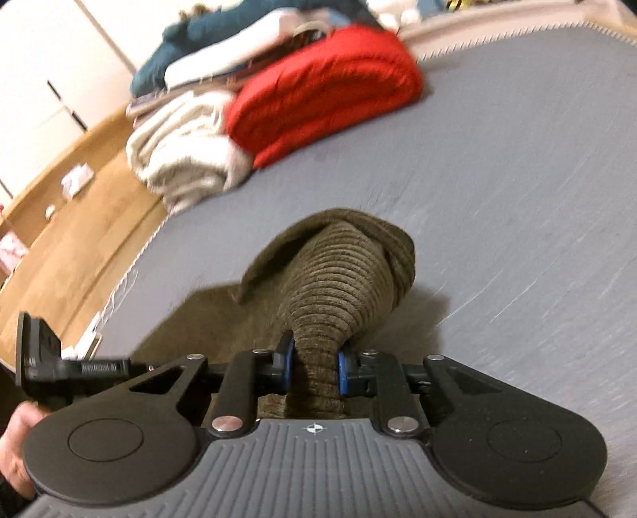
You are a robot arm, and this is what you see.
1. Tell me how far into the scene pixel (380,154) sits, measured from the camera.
53.0 cm
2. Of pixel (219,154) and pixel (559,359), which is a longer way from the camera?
pixel (219,154)
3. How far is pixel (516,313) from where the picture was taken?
20.1 cm
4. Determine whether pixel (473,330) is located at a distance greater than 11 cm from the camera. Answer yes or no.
yes
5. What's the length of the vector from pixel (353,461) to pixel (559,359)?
20.3 cm
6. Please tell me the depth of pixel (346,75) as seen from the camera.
58.1 cm
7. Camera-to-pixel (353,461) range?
4.6 cm
